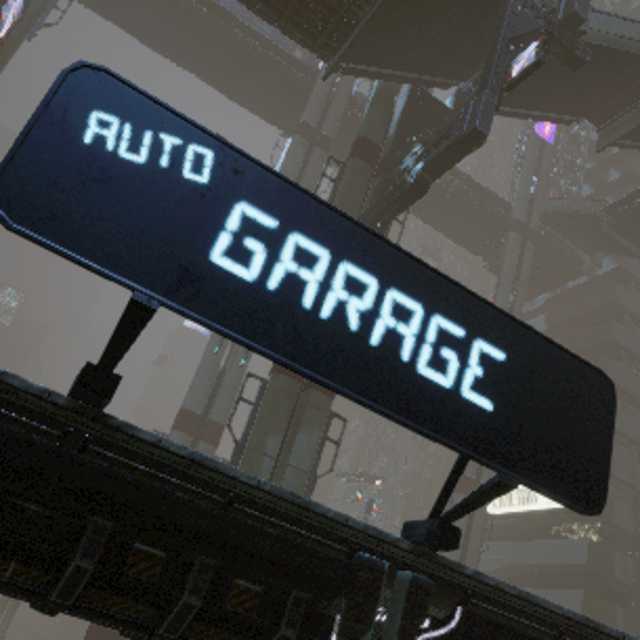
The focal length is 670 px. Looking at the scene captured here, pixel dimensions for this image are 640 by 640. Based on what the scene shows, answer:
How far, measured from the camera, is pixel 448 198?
152ft

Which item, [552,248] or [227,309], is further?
[552,248]

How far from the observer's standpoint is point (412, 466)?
66.2m

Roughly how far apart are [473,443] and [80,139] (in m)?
5.24

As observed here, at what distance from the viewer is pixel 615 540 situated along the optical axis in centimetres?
3929

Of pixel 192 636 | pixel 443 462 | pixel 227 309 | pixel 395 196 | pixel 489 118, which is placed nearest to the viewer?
pixel 227 309

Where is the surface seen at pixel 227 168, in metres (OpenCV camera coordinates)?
(-0.96, -1.58, 7.24)

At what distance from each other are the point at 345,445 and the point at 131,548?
71.8m

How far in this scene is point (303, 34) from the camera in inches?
866

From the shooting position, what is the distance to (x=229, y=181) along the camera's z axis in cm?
720

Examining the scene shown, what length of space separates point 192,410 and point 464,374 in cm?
2368

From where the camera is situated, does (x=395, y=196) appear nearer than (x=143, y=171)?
No

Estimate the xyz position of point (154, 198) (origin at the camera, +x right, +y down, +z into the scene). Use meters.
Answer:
(-1.62, -1.18, 6.73)

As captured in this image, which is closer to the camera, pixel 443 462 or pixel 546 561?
pixel 546 561

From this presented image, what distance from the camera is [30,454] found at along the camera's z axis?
747 cm

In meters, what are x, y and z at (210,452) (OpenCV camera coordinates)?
(-4.84, 5.99, 29.95)

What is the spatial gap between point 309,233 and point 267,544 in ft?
12.9

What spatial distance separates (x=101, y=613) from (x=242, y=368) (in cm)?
2392

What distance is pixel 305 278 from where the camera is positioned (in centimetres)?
727

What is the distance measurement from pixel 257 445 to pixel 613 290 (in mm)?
35102

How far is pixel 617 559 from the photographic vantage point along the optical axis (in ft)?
125

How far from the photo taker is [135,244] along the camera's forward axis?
6.48 metres

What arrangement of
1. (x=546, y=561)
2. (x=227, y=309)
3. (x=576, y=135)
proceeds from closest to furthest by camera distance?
1. (x=227, y=309)
2. (x=546, y=561)
3. (x=576, y=135)
